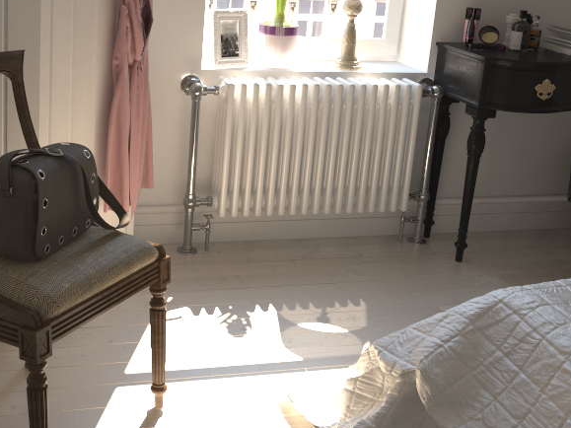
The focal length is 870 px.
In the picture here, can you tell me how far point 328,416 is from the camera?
2.27 m

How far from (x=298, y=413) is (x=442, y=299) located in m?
0.98

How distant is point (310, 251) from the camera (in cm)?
349

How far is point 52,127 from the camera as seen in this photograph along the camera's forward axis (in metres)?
2.51

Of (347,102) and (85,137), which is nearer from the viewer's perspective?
(85,137)

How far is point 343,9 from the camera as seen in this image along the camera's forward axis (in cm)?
345

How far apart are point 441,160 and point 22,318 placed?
2248 mm

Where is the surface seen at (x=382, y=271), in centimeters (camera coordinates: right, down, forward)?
(36, 21, 337)

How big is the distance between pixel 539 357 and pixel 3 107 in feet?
5.06

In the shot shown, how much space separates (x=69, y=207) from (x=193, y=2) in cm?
137

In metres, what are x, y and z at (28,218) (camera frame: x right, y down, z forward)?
(-0.57, 0.01, 1.89)

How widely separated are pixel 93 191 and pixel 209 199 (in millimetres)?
1212

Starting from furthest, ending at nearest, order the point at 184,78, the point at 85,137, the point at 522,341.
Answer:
the point at 184,78
the point at 85,137
the point at 522,341

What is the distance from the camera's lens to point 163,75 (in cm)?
319

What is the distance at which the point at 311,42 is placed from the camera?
142 inches

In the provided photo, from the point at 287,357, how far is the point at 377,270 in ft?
2.68

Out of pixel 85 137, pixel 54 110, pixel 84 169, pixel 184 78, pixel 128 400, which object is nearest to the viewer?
pixel 84 169

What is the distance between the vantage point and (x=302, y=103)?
3.25 metres

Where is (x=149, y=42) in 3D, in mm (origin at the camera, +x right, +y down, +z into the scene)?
(-499, -628, 3133)

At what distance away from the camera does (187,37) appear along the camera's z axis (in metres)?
3.18

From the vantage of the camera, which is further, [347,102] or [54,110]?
[347,102]

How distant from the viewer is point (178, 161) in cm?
333
